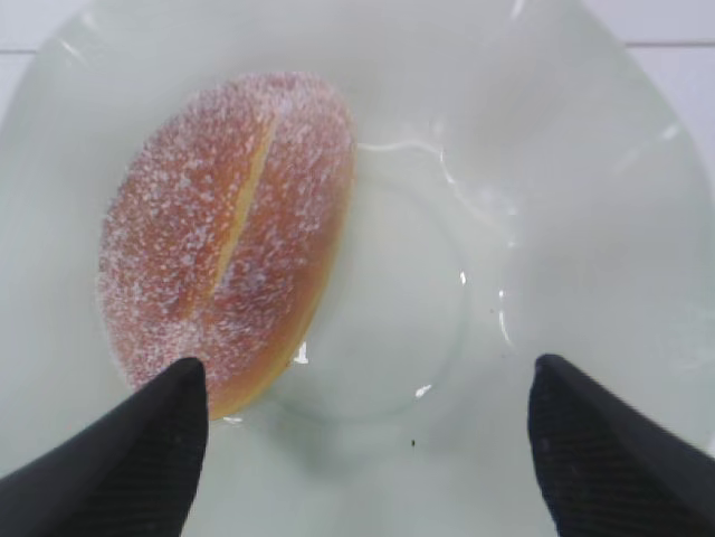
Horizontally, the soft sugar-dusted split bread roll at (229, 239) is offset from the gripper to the left.
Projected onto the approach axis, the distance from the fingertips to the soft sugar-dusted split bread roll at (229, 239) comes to 4.0cm.
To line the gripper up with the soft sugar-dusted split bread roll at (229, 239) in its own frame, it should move 3.8cm to the left and 2.1cm up.
